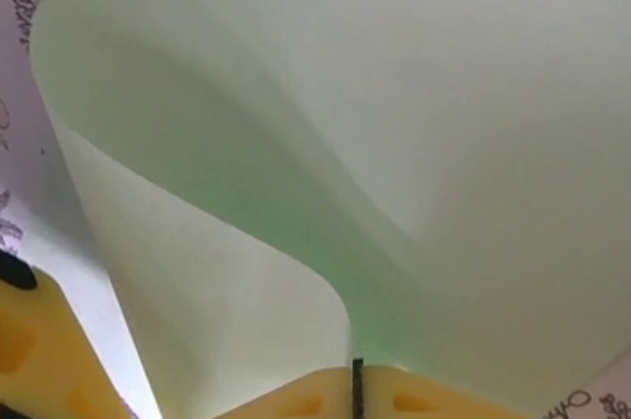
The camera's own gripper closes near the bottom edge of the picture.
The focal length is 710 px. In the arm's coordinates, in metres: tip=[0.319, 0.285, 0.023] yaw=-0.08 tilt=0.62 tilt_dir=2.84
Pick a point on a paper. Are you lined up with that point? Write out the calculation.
Paper: pixel (498, 4)
Spot straight below the gripper: (398, 359)
Gap right in the image ~ 0.012 m
Gap up in the image ~ 0.051 m
Image right, in the arm's axes = (cos(yaw), sin(yaw)) = (cos(-0.08), sin(-0.08)) = (0.997, -0.080)
Image up, in the arm's axes = (-sin(yaw), cos(yaw)) = (0.080, 0.997)
Move = gap right * image right + gap up * image up = 0.012 * (0.997, -0.080) + 0.051 * (0.080, 0.997) = (0.016, 0.050) m
Target = tip + move = (0.319, 0.285) + (0.016, 0.050) = (0.335, 0.335) m
Length of the move = sqrt(0.016**2 + 0.050**2) = 0.052 m
Lined up (within 0.02 m)? 0.052 >= 0.02, so no
